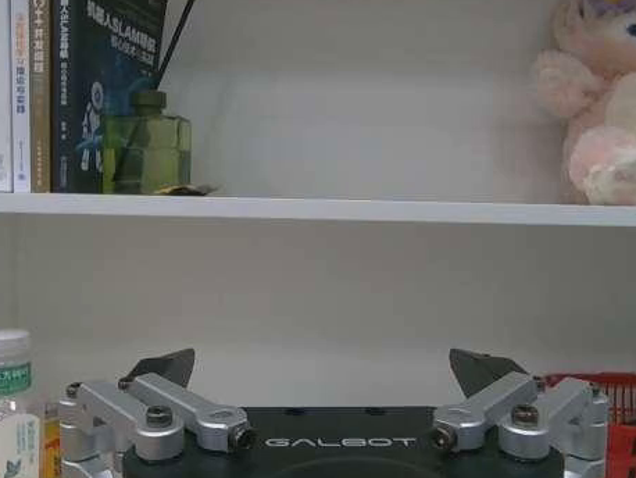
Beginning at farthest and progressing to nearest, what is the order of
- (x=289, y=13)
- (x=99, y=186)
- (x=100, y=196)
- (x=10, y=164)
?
(x=289, y=13), (x=99, y=186), (x=10, y=164), (x=100, y=196)

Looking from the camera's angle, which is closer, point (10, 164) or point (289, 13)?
point (10, 164)

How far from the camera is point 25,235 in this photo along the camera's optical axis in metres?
0.73

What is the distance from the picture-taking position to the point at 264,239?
743mm

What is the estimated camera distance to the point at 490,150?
0.74 meters

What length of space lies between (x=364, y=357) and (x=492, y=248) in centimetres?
23.0

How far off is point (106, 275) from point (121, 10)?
344mm

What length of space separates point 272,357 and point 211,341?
0.287 ft

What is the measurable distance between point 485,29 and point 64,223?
2.047ft

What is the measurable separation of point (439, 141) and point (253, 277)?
12.26 inches

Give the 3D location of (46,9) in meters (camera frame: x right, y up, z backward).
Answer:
(-0.271, 0.229, -0.529)

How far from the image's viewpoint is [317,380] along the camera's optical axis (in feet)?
2.49

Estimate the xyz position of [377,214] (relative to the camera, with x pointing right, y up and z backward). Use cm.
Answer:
(5.3, 2.2, -50.1)

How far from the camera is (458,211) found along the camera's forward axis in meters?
0.50

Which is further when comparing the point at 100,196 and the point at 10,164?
the point at 10,164

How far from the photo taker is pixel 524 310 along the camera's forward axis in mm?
763

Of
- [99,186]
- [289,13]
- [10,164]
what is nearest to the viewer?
[10,164]

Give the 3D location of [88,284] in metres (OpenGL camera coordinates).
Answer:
(-0.317, -0.062, -0.740)

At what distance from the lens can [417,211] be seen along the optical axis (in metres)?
0.50

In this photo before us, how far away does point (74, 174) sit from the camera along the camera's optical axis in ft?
1.80

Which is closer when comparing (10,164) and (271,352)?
(10,164)

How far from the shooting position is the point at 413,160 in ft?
2.43

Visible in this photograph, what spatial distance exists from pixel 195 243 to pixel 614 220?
1.628ft
